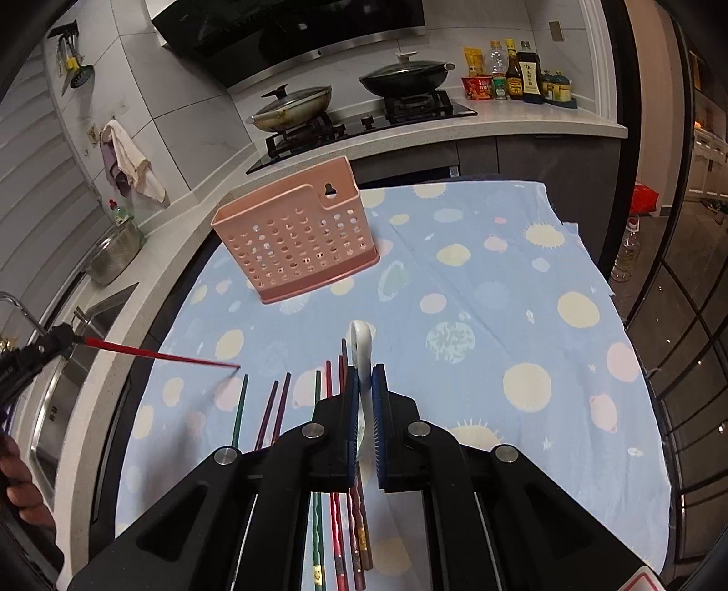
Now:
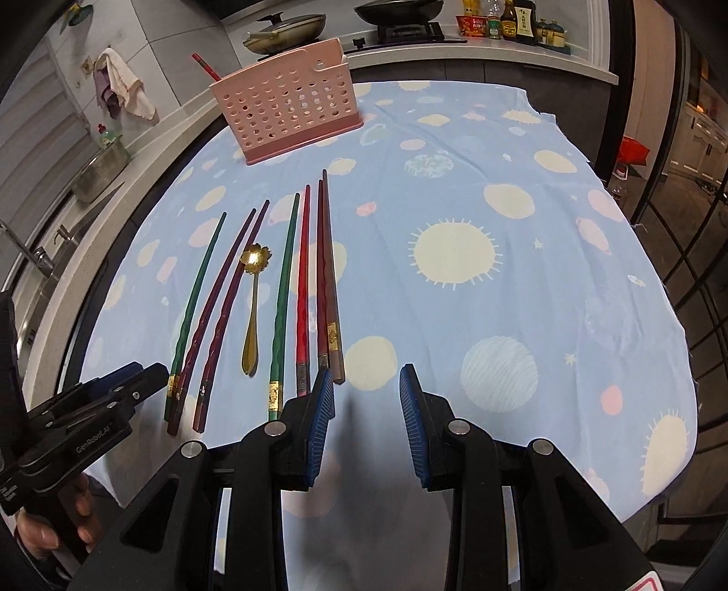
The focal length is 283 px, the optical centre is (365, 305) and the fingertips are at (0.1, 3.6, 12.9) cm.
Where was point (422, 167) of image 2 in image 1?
[443, 345]
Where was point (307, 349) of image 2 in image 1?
[342, 545]
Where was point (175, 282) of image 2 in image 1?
[208, 441]
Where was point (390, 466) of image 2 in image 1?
out of view
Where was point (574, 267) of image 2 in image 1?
[576, 460]
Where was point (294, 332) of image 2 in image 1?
[329, 529]
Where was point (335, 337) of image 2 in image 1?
[364, 539]
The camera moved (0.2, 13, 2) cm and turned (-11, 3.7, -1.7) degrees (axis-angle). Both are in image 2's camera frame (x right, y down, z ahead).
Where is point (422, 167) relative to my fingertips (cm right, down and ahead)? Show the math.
Same point in image 1: (443, 345)
Lens distortion: too large to triangulate
Depth ≈ 26.3 cm
Right of the camera ≈ 5.9 cm
Down from the camera ≈ -14.3 cm
From the fingertips = (right, down, depth) − fingertips = (5.9, -14.3, 26.3) − (0.1, 3.6, 12.9) = (5.8, -17.9, 13.4) cm
Is that point where the fingertips would close? no
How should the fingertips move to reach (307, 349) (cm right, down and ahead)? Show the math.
Same point in image 1: (342, 545)
Lens distortion: too large to triangulate
Depth ≈ 18.1 cm
Right of the camera = (x − centre x) × depth / focal length = (307 − 365) × 18.1 / 283 = -3.7 cm
Down from the camera = (y − centre y) × depth / focal length = (349 − 305) × 18.1 / 283 = 2.8 cm
From the fingertips = (right, down, depth) − fingertips = (-3.7, 2.8, 18.1) − (0.1, 3.6, 12.9) = (-3.8, -0.8, 5.2) cm
Is that point where the fingertips would close? no
